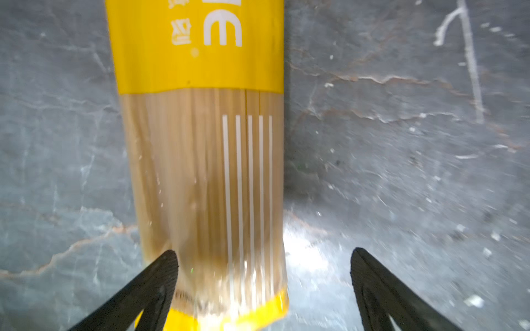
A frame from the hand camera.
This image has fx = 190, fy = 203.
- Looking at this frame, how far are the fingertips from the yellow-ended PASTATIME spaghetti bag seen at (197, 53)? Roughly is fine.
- 96 mm
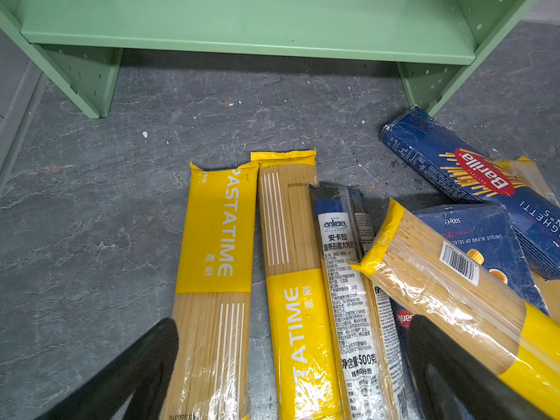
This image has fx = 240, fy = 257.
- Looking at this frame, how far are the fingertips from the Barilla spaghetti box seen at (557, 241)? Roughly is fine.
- 353 mm
